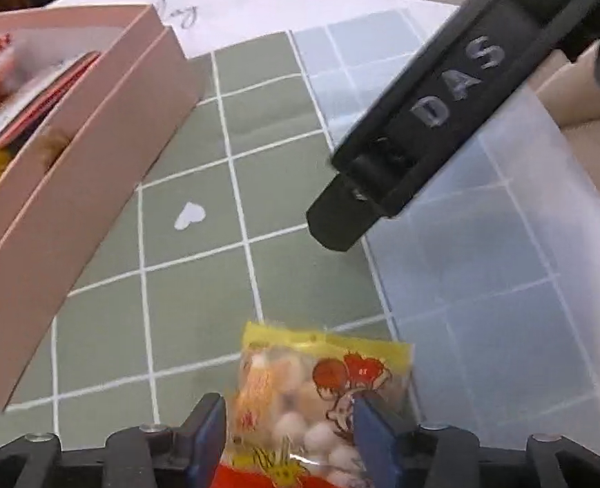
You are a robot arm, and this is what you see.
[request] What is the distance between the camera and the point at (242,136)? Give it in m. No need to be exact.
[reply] 0.26m.
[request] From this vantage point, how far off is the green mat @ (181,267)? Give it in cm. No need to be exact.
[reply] 22cm.
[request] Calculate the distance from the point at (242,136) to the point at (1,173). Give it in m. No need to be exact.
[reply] 0.12m.
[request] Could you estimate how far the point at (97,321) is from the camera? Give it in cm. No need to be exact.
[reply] 21cm.
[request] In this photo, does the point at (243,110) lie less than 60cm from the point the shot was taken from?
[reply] Yes.
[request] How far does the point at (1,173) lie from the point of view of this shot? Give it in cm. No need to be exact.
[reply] 23cm.
